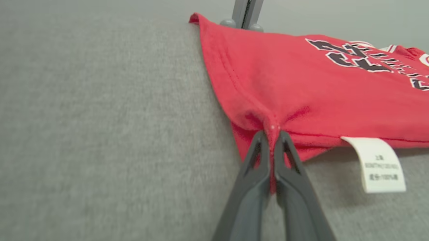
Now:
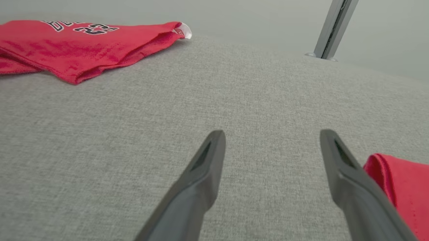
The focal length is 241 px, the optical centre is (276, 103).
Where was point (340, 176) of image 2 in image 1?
on the gripper
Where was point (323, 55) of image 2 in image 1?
[244, 22]
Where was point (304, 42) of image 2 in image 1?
[218, 3]
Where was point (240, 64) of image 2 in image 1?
[76, 63]
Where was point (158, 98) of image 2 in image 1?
out of view
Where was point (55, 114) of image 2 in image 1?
out of view
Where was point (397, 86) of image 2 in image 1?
hidden
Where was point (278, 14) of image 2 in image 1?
out of view
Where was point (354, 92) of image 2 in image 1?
hidden
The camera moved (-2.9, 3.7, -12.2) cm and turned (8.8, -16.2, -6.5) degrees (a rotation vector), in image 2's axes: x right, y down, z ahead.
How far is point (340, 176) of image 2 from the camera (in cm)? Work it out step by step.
Same point in image 1: it moves with the camera, so can't triangulate
Estimated depth ≈ 7.8 cm
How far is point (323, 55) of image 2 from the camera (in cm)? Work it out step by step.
Same point in image 1: (244, 22)
Lens distortion: small
Without the rotation = (244, 22) rotated by (-8.8, 16.2, 6.5) degrees = (320, 62)
Shift in y = 62 - 55 = 7 px, too small to triangulate
Estimated depth ≈ 73.2 cm
